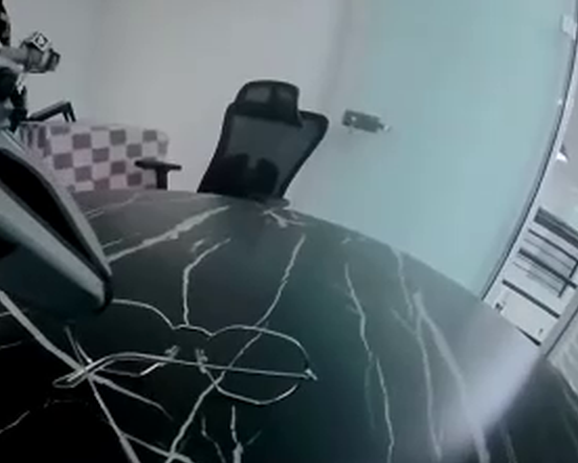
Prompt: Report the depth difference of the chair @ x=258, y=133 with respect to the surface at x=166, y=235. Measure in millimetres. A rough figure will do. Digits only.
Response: 1223

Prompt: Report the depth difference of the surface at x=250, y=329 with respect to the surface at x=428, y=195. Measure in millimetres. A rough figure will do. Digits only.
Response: -1375

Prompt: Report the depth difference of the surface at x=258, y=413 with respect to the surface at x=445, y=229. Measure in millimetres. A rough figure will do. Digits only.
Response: -1439

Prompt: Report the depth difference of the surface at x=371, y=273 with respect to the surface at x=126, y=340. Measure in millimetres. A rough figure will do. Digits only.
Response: 279

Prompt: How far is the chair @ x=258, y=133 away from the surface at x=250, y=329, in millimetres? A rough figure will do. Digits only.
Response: 1471

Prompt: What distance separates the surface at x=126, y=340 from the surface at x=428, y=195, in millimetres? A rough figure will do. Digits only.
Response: 1643

